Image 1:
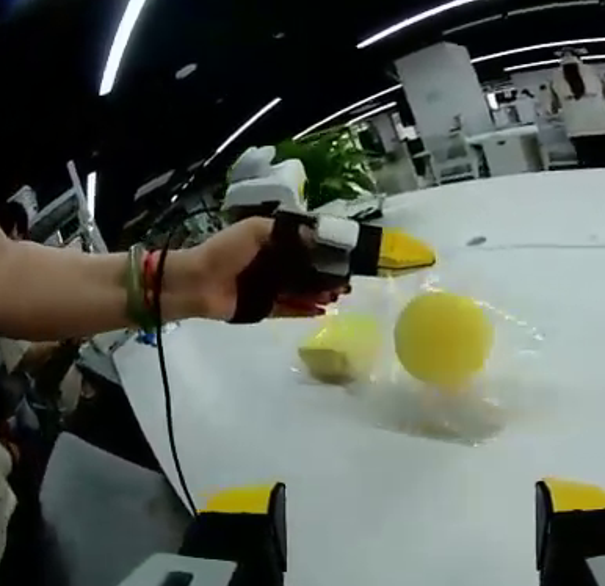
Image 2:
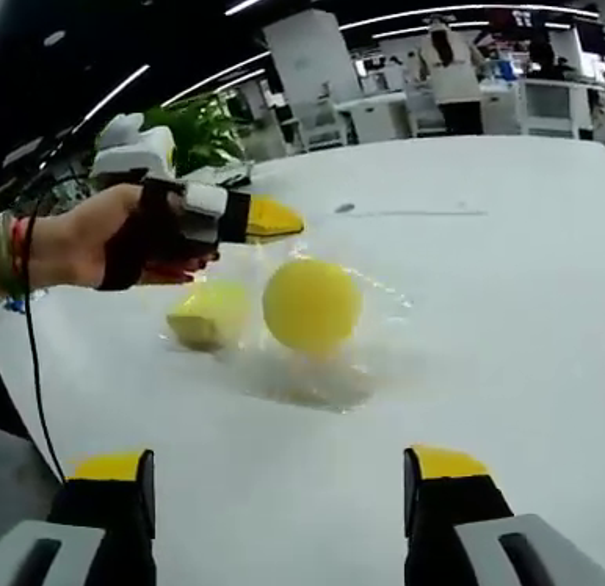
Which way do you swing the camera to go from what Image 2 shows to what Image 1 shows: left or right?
Left

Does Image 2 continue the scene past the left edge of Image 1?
No

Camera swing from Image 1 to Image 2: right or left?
Right

